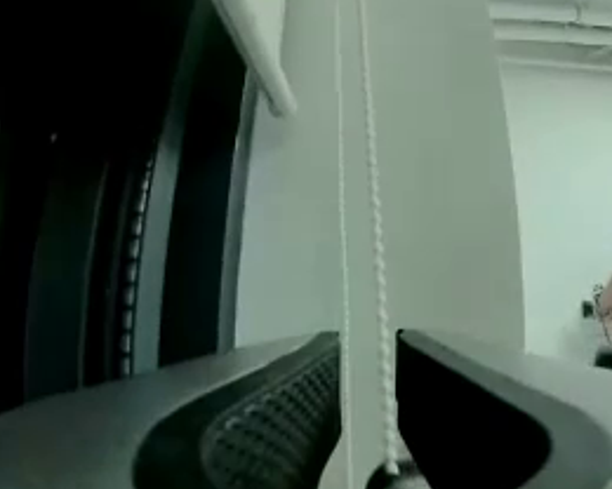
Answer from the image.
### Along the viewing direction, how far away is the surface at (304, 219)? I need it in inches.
Roughly 11.5 in

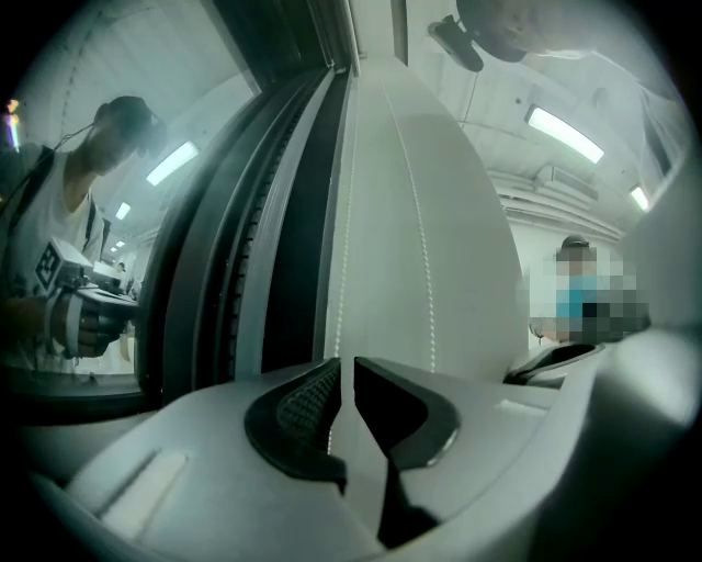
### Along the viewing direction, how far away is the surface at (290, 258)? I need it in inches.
Roughly 5.9 in

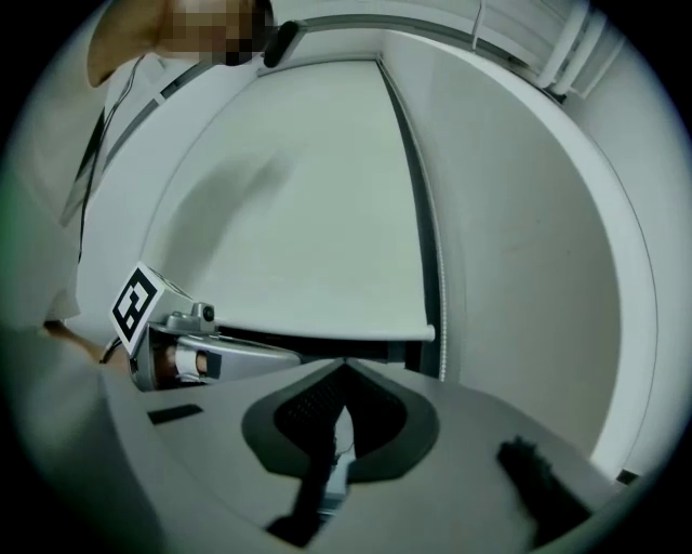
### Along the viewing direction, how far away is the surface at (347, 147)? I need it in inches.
Roughly 11.6 in

